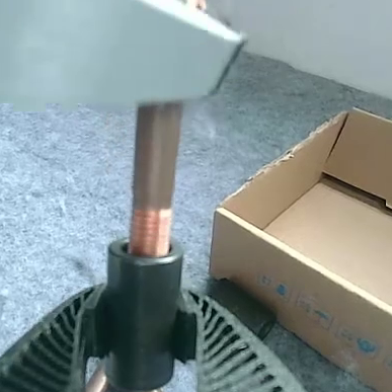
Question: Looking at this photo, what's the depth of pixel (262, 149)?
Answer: It's roughly 38.2 cm from the lens.

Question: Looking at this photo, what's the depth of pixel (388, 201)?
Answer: It's roughly 31.9 cm from the lens.

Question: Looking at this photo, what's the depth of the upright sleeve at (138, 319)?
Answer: It's roughly 10.6 cm from the lens.

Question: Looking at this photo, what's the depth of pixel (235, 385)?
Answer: It's roughly 8.7 cm from the lens.

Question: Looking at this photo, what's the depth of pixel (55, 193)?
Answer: It's roughly 32.5 cm from the lens.

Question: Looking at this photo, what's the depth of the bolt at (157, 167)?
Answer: It's roughly 10.3 cm from the lens.

